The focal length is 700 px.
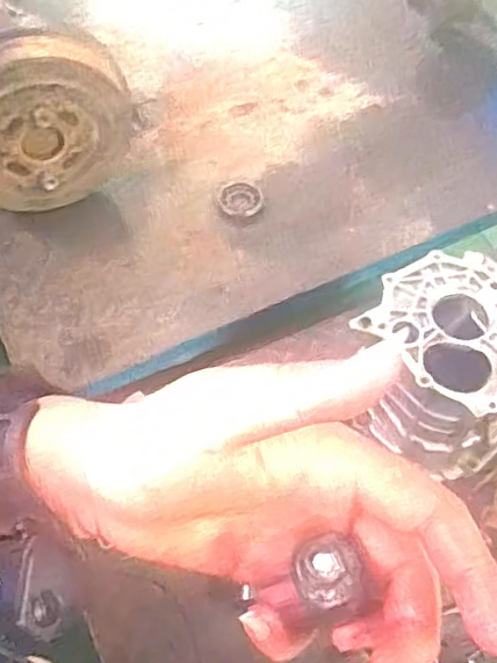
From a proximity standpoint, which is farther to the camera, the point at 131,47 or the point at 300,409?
the point at 131,47

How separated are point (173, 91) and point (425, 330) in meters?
0.667

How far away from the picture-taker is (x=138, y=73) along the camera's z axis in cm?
120.2

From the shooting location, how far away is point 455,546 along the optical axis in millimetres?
223

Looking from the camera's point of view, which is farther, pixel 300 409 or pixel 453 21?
pixel 453 21

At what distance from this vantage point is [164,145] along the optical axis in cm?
111.2

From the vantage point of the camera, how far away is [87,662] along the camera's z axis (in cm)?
69.5

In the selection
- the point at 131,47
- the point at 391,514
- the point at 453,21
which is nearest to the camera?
the point at 391,514

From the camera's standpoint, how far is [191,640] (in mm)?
700

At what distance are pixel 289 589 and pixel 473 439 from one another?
1.769 ft

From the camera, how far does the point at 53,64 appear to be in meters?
0.838

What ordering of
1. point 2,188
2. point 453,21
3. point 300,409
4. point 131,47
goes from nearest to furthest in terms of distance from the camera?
1. point 300,409
2. point 2,188
3. point 453,21
4. point 131,47

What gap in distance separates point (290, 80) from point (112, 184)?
350 millimetres

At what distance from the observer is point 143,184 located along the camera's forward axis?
1074 millimetres

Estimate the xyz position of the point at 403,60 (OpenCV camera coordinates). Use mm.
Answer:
(262, -453, 1203)

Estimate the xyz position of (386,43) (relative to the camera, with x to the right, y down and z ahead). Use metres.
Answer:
(0.237, -0.490, 1.225)

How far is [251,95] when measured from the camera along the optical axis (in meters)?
1.159

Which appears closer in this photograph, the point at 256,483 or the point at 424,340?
the point at 256,483

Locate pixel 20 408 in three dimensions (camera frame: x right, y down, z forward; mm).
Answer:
(-86, 29, 266)

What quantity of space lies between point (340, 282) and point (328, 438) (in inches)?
29.65

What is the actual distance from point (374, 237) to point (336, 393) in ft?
2.687

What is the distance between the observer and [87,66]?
85.4 centimetres
